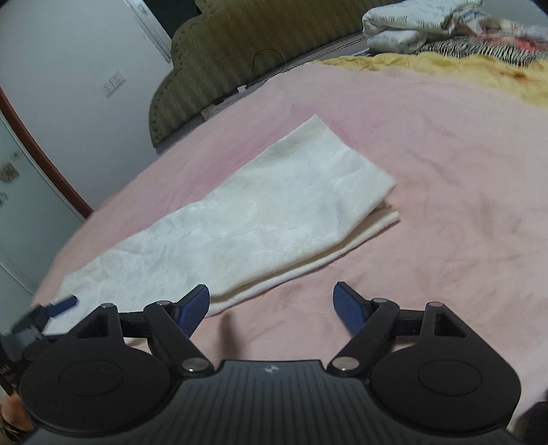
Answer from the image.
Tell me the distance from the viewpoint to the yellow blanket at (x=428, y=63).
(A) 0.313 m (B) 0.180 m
A

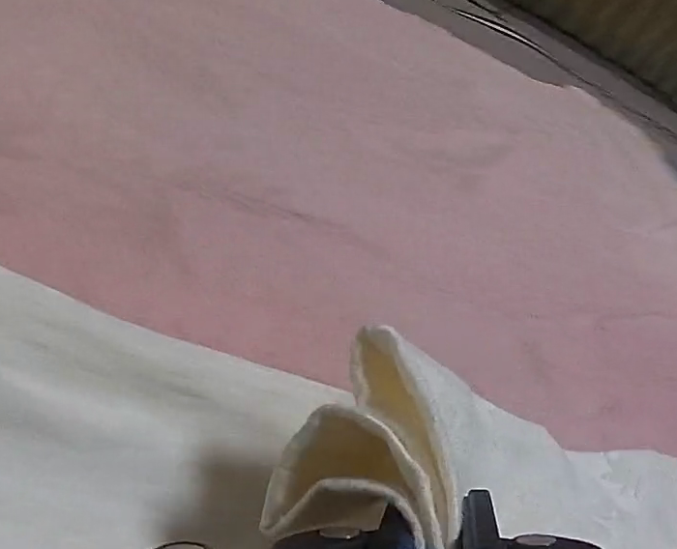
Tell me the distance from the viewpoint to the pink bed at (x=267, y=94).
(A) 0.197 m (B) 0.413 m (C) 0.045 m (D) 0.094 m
B

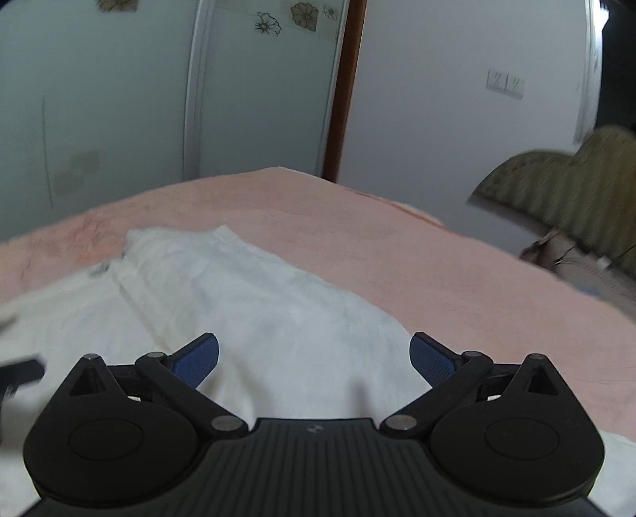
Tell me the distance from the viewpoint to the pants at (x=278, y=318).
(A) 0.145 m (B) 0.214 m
B

